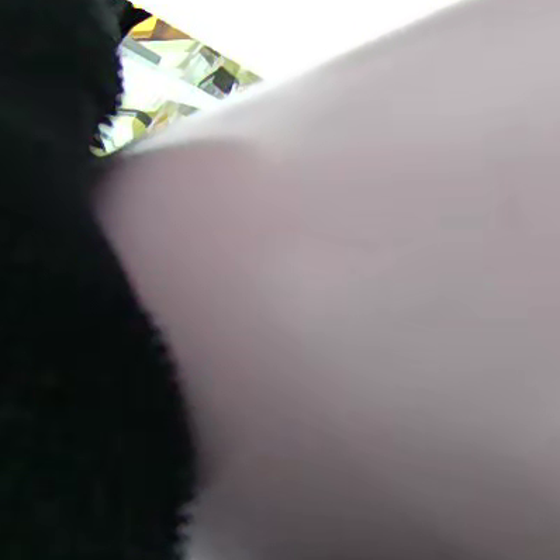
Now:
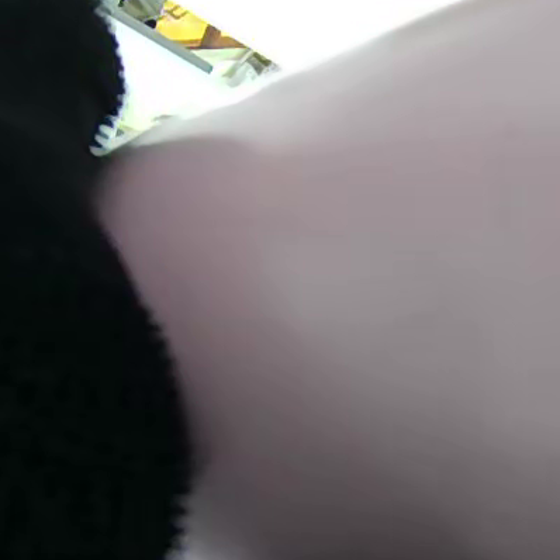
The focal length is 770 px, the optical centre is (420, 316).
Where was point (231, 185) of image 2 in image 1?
moved
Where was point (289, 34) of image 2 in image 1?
[229, 22]
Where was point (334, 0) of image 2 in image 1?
out of view
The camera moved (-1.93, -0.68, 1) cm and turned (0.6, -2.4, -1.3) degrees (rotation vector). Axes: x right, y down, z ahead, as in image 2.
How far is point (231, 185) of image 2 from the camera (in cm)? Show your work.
Same point in image 1: it moved, so can't triangulate
Depth by eye: about 6.3 cm
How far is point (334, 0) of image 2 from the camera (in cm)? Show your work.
Same point in image 1: out of view, so can't triangulate
Depth by eye: about 56.7 cm
